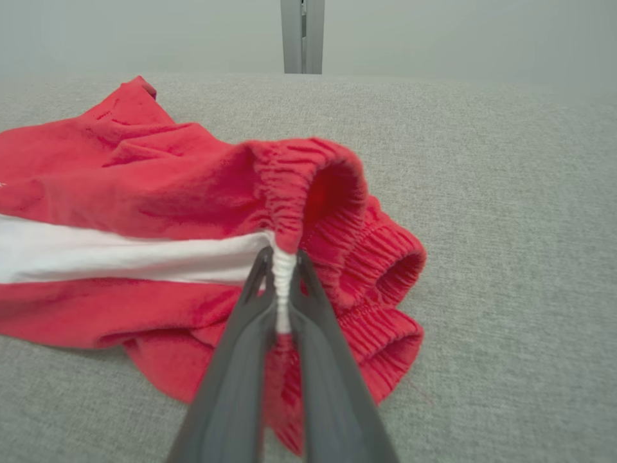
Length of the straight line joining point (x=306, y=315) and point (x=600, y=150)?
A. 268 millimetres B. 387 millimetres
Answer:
A
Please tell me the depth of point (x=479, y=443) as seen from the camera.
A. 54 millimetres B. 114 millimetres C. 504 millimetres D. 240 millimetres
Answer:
B
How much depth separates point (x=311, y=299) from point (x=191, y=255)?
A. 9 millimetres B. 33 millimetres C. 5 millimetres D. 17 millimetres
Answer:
B
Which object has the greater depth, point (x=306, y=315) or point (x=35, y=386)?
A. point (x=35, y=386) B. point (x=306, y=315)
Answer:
A
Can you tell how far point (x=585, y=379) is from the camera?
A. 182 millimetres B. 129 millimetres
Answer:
B
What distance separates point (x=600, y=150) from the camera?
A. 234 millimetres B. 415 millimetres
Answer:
A
